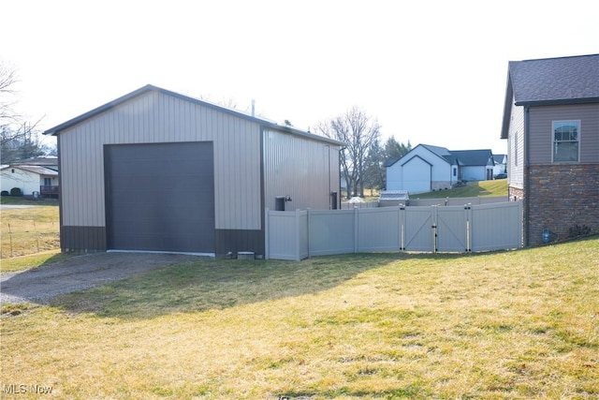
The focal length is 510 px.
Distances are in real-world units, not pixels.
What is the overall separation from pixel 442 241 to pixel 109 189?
427 inches

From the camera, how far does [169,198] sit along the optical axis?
1647cm

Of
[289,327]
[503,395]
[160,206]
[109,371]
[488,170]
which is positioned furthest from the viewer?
[488,170]

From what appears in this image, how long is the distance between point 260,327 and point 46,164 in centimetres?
6828

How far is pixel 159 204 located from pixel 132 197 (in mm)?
1007

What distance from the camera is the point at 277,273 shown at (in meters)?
12.8

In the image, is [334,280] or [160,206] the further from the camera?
[160,206]

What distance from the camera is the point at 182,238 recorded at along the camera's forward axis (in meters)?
16.3

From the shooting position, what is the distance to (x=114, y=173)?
55.9ft

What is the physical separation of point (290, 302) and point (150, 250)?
29.7 ft

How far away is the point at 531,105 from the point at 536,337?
40.9ft

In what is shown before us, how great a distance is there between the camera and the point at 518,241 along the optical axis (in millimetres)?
15305

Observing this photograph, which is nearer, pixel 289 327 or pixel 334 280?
pixel 289 327

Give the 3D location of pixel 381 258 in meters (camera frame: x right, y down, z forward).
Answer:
(2.32, 1.65, 14.55)

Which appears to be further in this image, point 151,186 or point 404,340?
point 151,186

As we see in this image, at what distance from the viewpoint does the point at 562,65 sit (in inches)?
736

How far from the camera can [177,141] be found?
16.2m

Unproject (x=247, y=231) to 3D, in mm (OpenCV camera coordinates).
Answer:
(-1559, 955, 15383)

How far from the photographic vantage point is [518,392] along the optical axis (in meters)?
4.56

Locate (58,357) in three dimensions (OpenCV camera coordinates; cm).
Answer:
(-310, 202, 660)

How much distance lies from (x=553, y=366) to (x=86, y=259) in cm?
1413

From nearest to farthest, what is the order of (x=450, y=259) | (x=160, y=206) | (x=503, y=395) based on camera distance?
(x=503, y=395)
(x=450, y=259)
(x=160, y=206)

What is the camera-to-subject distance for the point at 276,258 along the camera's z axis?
15.1m
